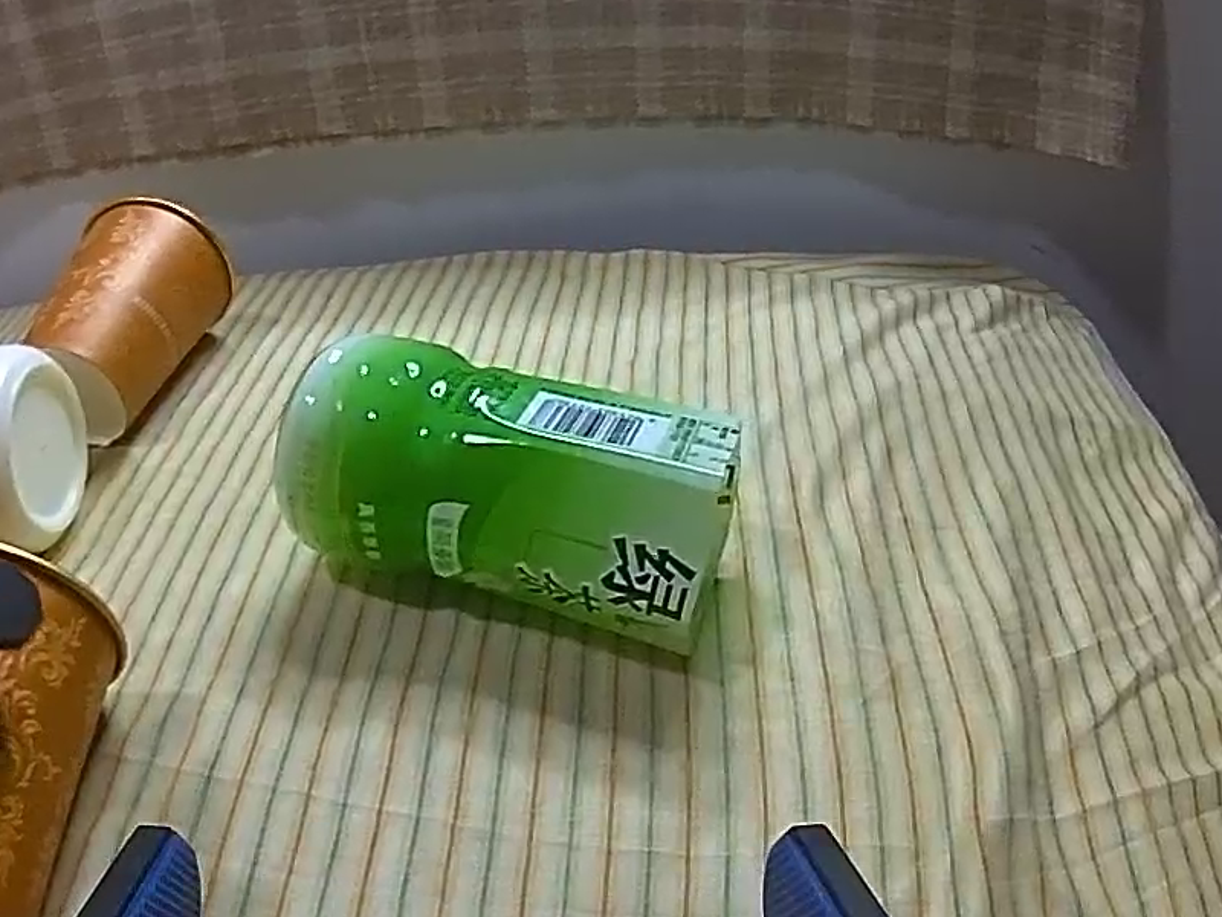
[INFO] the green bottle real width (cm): 5.7
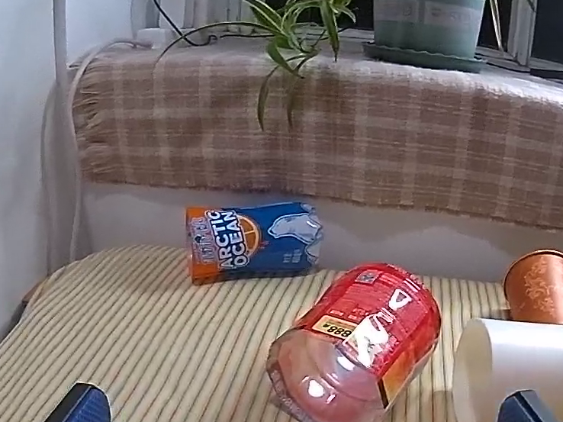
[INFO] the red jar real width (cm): 7.2
